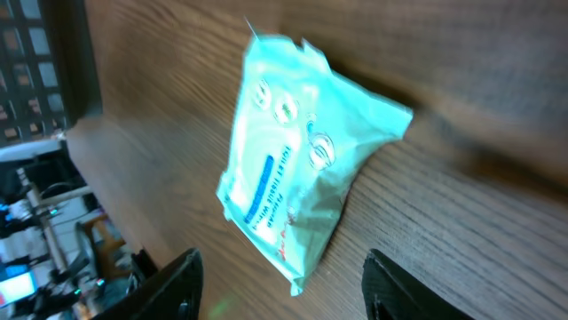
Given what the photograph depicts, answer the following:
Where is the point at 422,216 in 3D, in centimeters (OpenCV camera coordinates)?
(6.0, 2.5, 12.2)

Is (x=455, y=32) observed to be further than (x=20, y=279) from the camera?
No

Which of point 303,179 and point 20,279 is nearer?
point 303,179

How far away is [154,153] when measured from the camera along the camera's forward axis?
1.021 ft

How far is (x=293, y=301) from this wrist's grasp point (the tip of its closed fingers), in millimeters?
131

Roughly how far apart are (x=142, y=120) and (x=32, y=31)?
15.0 cm

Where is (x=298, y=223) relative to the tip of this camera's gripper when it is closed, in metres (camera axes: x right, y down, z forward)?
(0.009, -0.003, 0.046)

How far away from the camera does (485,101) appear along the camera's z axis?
97mm

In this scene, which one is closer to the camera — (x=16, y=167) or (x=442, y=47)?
(x=442, y=47)

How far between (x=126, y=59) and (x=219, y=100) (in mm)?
162

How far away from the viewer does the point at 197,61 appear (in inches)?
8.18

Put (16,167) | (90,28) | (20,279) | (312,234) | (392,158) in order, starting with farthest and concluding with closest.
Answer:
1. (16,167)
2. (20,279)
3. (90,28)
4. (312,234)
5. (392,158)

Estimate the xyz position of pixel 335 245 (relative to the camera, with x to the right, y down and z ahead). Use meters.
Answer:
(0.031, 0.049, 0.162)

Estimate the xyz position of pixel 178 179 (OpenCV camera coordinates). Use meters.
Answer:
(-0.101, 0.020, 0.285)

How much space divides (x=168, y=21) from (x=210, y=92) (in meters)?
0.070

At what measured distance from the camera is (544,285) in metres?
0.099

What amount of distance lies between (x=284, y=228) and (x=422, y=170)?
0.233 feet

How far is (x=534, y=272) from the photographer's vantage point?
0.100 m

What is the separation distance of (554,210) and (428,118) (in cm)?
4.8

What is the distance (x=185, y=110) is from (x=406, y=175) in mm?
183

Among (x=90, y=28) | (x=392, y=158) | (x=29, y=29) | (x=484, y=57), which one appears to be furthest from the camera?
(x=90, y=28)

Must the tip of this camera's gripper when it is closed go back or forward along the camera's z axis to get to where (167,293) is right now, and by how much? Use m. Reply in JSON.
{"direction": "back", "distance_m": 0.026}

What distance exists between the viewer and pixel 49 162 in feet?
11.015

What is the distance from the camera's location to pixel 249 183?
6.14 inches

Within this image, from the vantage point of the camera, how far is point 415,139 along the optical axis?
0.116 metres

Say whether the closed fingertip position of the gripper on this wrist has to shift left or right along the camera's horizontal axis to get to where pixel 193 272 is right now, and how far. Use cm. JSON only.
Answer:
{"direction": "left", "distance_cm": 2.7}

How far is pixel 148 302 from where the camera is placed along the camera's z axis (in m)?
0.061
